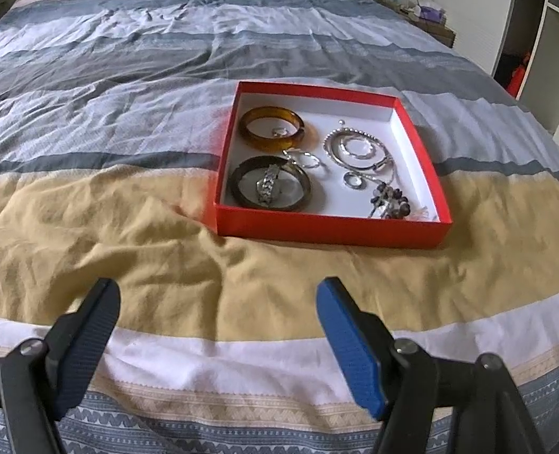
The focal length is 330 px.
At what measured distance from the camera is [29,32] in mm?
619

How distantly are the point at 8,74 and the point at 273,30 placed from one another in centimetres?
58.7

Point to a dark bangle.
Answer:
(270,182)

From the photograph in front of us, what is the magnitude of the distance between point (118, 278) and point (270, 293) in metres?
0.113

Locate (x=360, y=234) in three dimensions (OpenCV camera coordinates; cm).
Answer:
(6.6, 0.7, 25.8)

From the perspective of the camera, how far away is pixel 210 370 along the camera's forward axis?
0.569 feet

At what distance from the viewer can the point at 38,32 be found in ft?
2.035

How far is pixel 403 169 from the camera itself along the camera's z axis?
34.7 cm

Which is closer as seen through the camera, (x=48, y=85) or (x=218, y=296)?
(x=218, y=296)

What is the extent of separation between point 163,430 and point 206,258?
0.134m

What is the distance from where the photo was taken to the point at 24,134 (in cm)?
31.1

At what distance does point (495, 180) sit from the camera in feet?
1.133

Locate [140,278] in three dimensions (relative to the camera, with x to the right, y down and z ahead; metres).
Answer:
(-0.100, 0.039, 0.221)

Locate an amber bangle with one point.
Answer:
[272, 128]

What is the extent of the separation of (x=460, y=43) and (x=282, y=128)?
5.784 feet

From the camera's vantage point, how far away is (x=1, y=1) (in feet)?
3.625

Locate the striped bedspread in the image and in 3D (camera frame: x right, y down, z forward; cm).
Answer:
(65, 219), at (-18.4, -0.3, 23.8)

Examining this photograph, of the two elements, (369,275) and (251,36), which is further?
(251,36)

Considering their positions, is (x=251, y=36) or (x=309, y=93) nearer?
(x=309, y=93)

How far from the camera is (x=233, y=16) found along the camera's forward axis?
717 millimetres

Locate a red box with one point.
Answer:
(332, 233)
